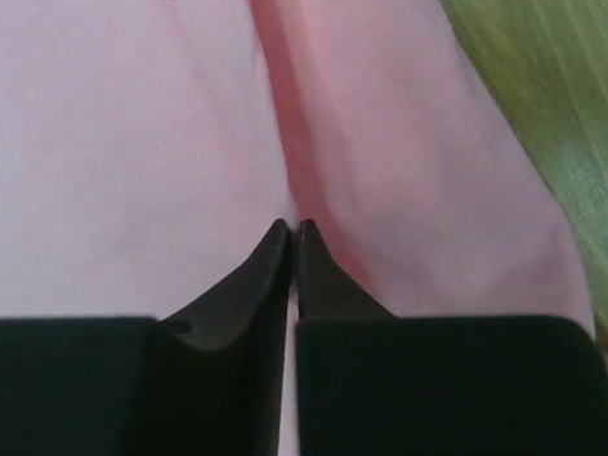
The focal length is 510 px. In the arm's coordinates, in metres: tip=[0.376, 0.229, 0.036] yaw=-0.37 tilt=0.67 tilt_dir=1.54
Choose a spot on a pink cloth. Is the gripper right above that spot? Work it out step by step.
Pink cloth: at (92, 84)
Going straight down, the gripper lands at: (310, 209)
Gap right in the picture ≈ -0.078 m
Gap up in the picture ≈ 0.041 m
Picture right, in the arm's axes = (cos(yaw), sin(yaw)) = (cos(-0.37), sin(-0.37)) = (0.932, -0.362)
Picture up, in the arm's axes = (-sin(yaw), cos(yaw)) = (0.362, 0.932)
Move = gap right × picture right + gap up × picture up = -0.078 × (0.932, -0.362) + 0.041 × (0.362, 0.932) = (-0.058, 0.066) m
New position = tip + move = (0.376, 0.229) + (-0.058, 0.066) = (0.318, 0.295) m
Distance to move = √((-0.058)² + 0.066²) = 0.088 m
Lined up (within 0.02 m)? 0.088 ≥ 0.02, so no
